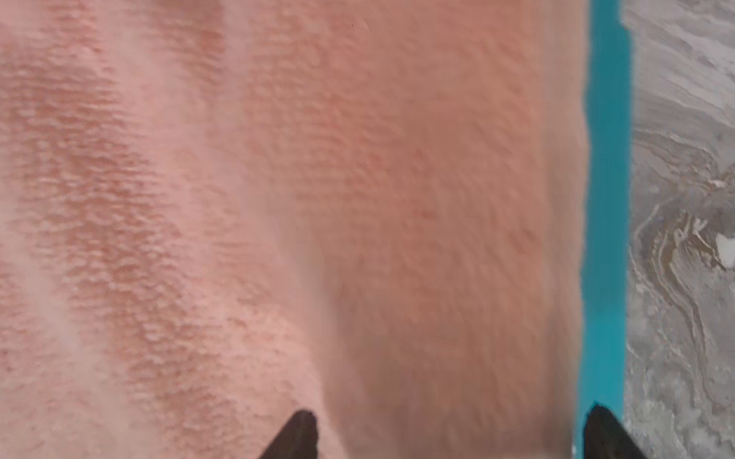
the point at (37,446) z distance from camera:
6.0 in
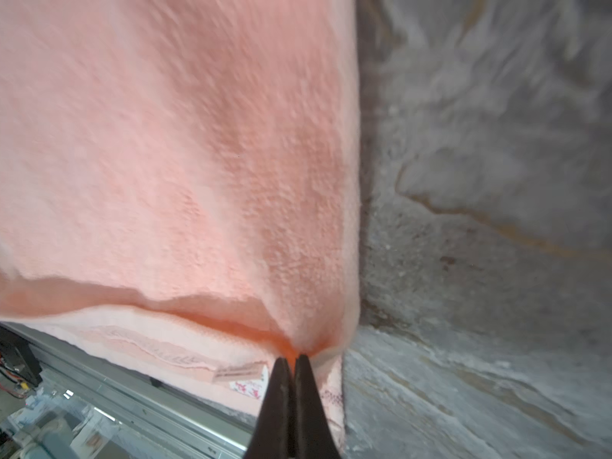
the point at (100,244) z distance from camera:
4.8 in
